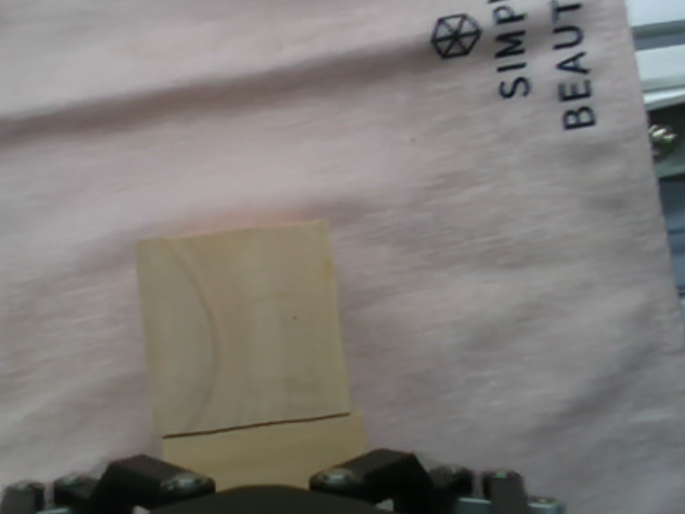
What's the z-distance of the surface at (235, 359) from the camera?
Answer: 23.3 centimeters.
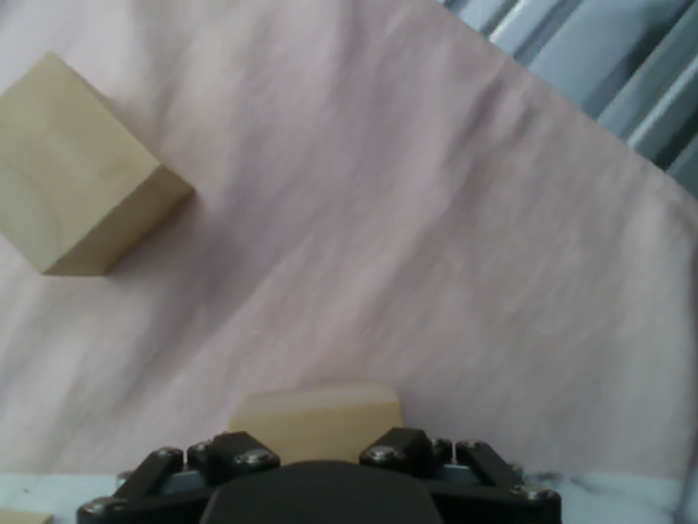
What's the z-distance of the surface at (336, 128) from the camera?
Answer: 30.1 centimeters.
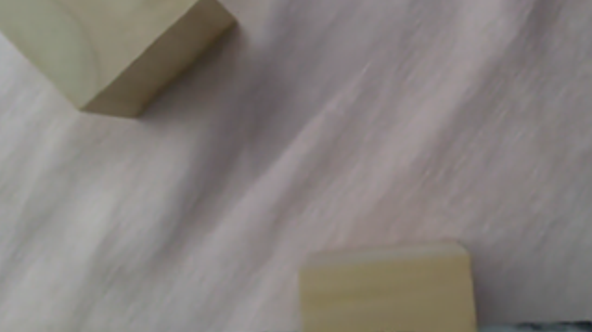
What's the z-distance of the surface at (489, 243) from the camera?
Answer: 34.4 centimeters.
